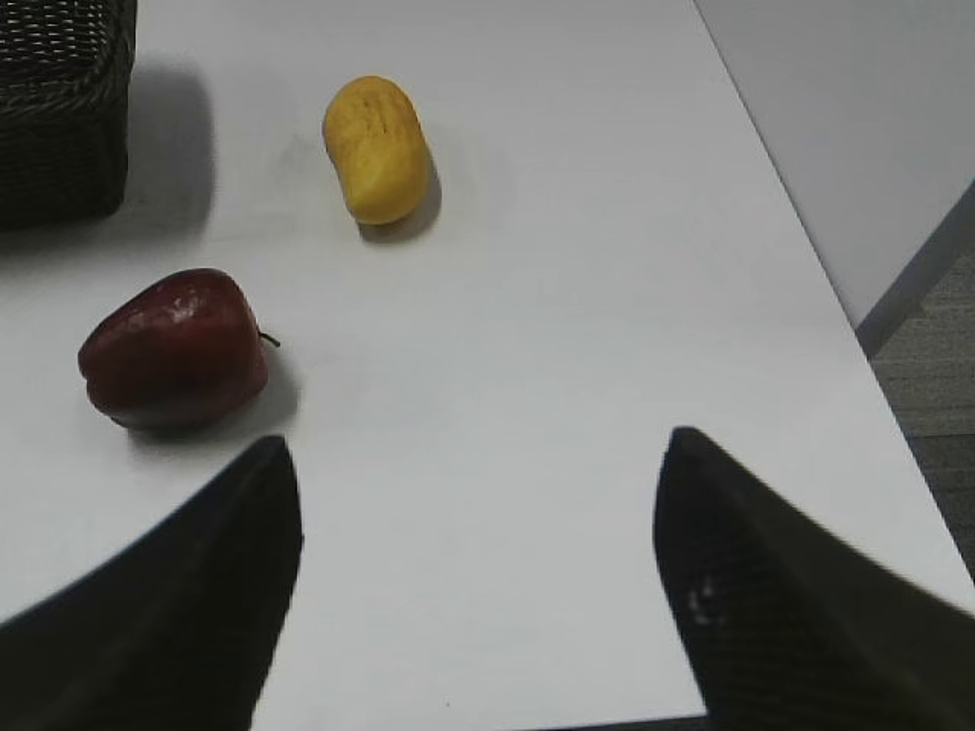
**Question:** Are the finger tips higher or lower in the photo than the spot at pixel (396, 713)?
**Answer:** higher

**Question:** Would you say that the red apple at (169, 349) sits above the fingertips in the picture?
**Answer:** yep

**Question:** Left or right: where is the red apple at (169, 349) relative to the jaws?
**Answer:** left

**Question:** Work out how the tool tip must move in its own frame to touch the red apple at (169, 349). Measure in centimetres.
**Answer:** left by 14.2 cm / down by 7.7 cm / forward by 22.1 cm

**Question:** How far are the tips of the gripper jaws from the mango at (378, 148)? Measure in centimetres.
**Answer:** 37.8 cm

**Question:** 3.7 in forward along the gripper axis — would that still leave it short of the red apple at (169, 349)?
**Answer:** yep

